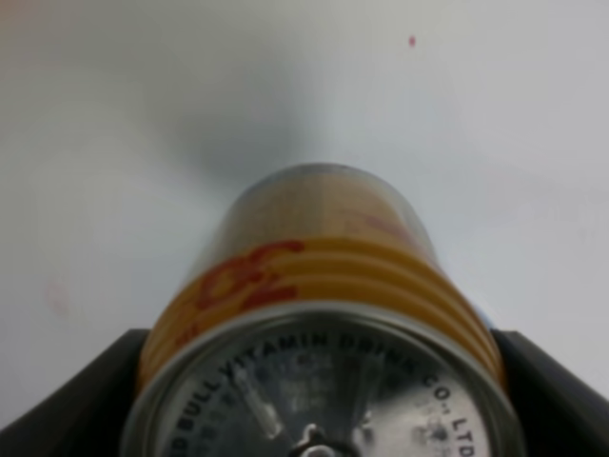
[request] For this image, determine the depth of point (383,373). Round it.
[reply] approx. 0.08 metres
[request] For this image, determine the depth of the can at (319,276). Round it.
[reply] approx. 0.09 metres
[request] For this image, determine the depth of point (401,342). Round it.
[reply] approx. 0.08 metres
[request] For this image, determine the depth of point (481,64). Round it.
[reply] approx. 0.25 metres
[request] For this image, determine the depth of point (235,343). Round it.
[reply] approx. 0.08 metres
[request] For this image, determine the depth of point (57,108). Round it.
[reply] approx. 0.25 metres
